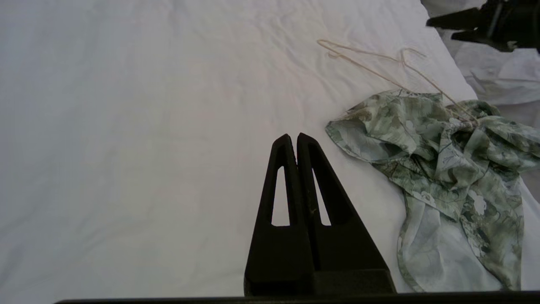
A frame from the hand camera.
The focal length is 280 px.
Along the depth axis, point [89, 171] lies beyond point [19, 249] by 6.6 cm.
Measured from the camera, the closer of point [356, 17] and point [472, 188] is point [472, 188].
The depth of point [130, 123] is 42.3 cm.
Ranking point [130, 27] and point [41, 245] by depth, the farther comes out as point [130, 27].
A string stretched from point [130, 27] to point [89, 171] would measure 30.7 cm.
The estimated distance from point [19, 249] to point [356, 17] is 82.6 cm.
